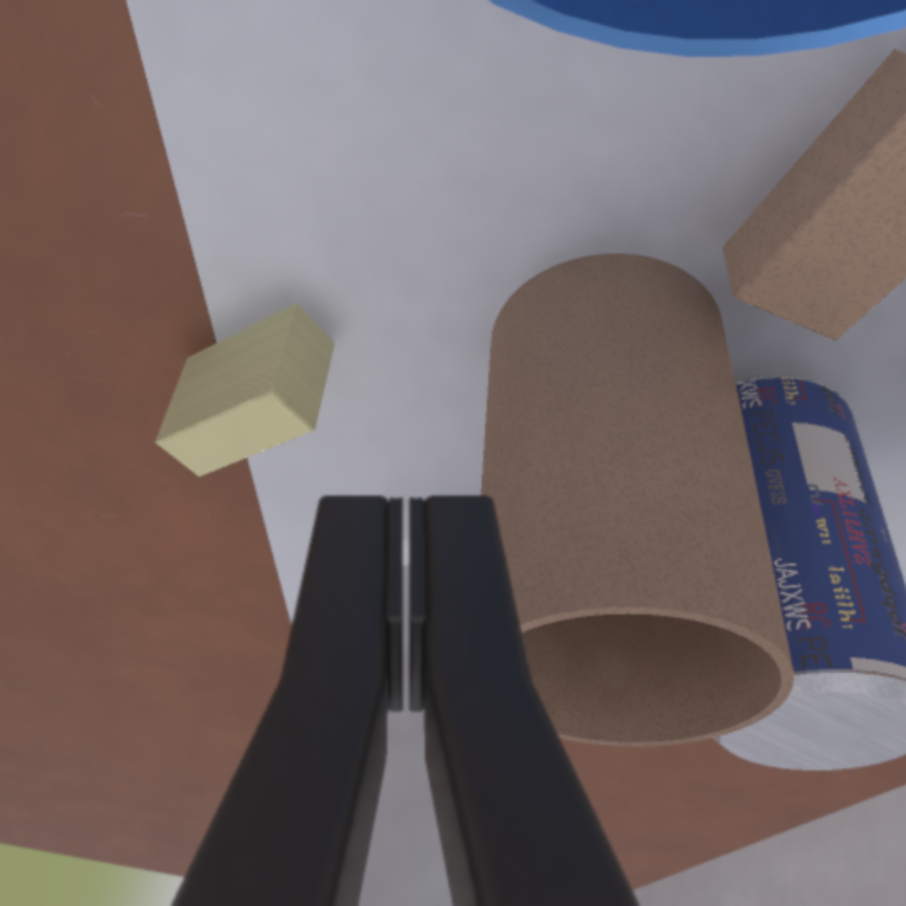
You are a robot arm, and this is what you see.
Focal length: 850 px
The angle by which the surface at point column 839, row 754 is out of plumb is 90°.
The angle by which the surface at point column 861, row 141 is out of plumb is 0°.
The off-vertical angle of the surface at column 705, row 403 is 0°.
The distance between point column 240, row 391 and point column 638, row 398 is 0.133 m.
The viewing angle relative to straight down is 50°.
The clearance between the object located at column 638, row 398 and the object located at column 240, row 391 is 0.058 m.
